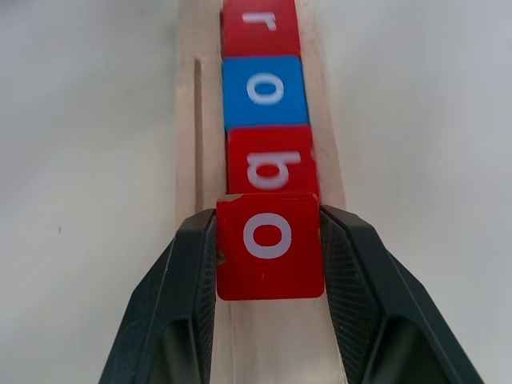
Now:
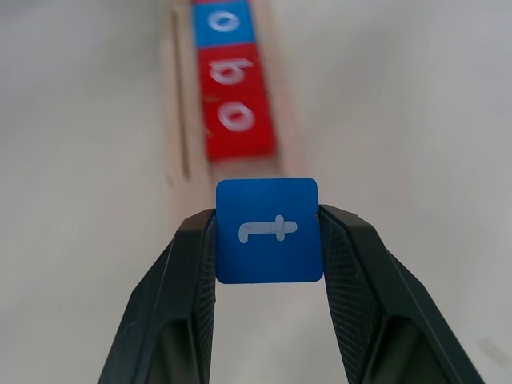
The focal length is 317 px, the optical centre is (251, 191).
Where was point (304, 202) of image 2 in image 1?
moved
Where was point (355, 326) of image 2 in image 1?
on the gripper
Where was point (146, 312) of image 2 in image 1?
on the gripper
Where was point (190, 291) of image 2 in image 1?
on the gripper
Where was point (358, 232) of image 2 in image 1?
on the gripper
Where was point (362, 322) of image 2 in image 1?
on the gripper
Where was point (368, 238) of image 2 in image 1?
on the gripper
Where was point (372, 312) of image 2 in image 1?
on the gripper
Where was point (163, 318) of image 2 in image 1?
on the gripper
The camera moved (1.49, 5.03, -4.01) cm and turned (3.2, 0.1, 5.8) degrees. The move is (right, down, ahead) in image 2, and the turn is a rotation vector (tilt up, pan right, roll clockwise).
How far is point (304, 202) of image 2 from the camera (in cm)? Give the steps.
Match in image 1: it moved, so can't triangulate
Depth by eye ≈ 9.7 cm
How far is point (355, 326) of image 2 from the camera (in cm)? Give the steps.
Match in image 1: it moves with the camera, so can't triangulate
Depth by eye ≈ 6.8 cm
